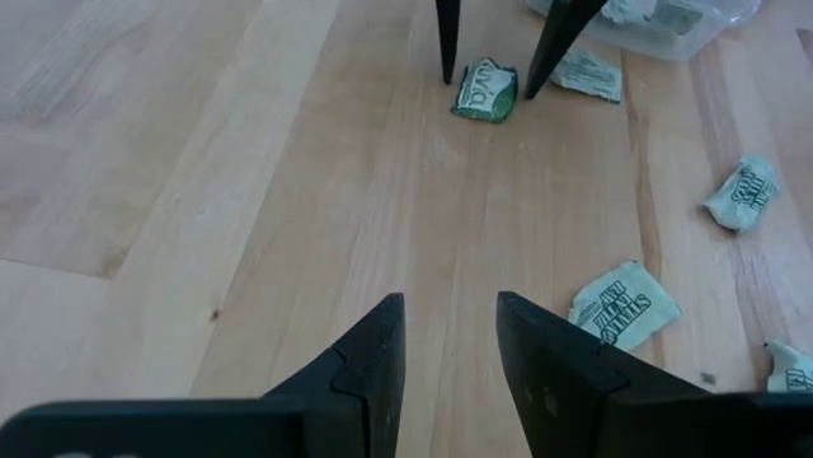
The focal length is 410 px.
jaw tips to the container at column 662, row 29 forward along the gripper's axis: 20.0 centimeters
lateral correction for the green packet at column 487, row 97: right
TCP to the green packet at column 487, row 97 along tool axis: 14.2 centimeters
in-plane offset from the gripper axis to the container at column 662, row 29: right 15.5 centimeters and up 8.9 centimeters
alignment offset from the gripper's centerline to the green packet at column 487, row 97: right 3.2 centimeters and up 4.8 centimeters
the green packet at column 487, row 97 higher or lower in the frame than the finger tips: higher
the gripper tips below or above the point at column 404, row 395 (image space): above
